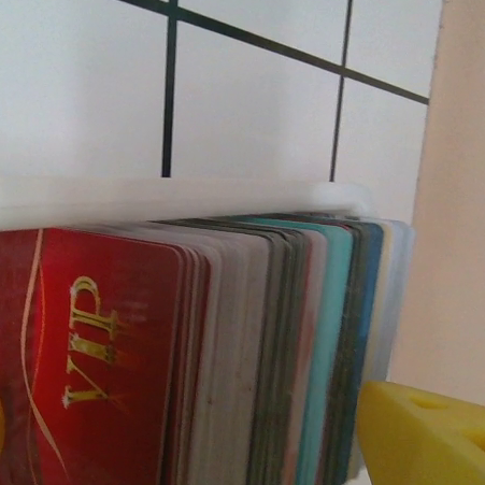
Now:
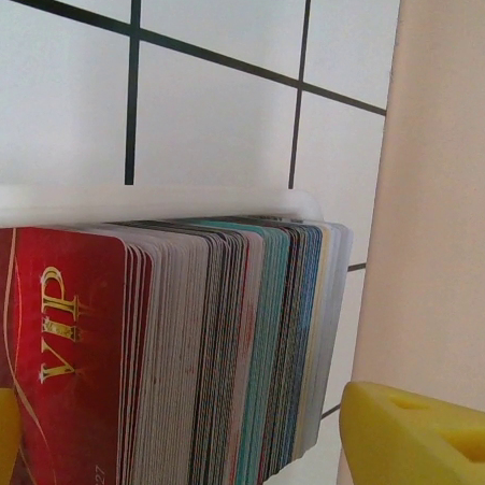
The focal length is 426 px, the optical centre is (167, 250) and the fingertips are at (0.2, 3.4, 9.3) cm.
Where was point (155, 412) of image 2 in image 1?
[211, 437]
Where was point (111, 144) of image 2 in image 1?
[148, 134]
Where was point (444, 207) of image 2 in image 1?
out of view
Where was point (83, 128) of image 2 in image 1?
[118, 116]
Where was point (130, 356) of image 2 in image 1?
[185, 375]
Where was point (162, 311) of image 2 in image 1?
[221, 322]
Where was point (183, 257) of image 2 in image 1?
[243, 259]
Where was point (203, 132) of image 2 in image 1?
[243, 122]
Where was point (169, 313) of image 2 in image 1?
[227, 324]
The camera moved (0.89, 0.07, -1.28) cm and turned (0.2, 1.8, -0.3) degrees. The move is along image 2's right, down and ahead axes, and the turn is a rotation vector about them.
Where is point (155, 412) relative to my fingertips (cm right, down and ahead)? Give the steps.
Match in image 1: (211, 437)
Lens distortion: small
Without the rotation = (211, 437) rotated by (-0.2, -1.8, 0.3) degrees = (197, 438)
Disparity in x = 197 − 155 = 42 px
Pixels from centre = 197 − 167 = 30 px
Depth = (focal length × move right − pixels from centre × move ahead) / disparity = (426 × 0.89 − 30 × (-1.28)) / 42 = (379.14 − (-38.4)) / 42 = 417.54 / 42 = 9.9 cm
Right of the camera = (x − centre x) × depth / focal length = (155 − 167) × 9.9 / 426 = -0.3 cm
Down from the camera = (y − centre y) × depth / focal length = (412 − 250) × 9.9 / 426 = 3.8 cm
From the fingertips = (right, down, depth) − fingertips = (-0.3, 3.8, 9.9) − (0.2, 3.4, 9.3) = (-0.5, 0.4, 0.6) cm
Between the fingers? yes
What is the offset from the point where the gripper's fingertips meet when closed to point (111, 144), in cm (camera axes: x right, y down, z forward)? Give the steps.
Match in image 1: (148, 134)
Lens distortion: small
Without the rotation = (148, 134) rotated by (-0.2, -1.8, 0.3) degrees = (135, 135)
Disparity in x = 135 − 111 = 24 px
Pixels from centre = 135 − 167 = -32 px
Depth = (focal length × move right − pixels from centre × move ahead) / disparity = (426 × 0.89 − (-32) × (-1.28)) / 24 = (379.14 − 40.96) / 24 = 338.18 / 24 = 14.1 cm
Right of the camera = (x − centre x) × depth / focal length = (111 − 167) × 14.1 / 426 = -1.9 cm
Down from the camera = (y − centre y) × depth / focal length = (144 − 250) × 14.1 / 426 = -3.5 cm
From the fingertips = (right, down, depth) − fingertips = (-1.9, -3.5, 14.1) − (0.2, 3.4, 9.3) = (-2.1, -6.9, 4.8) cm
Between the fingers? no
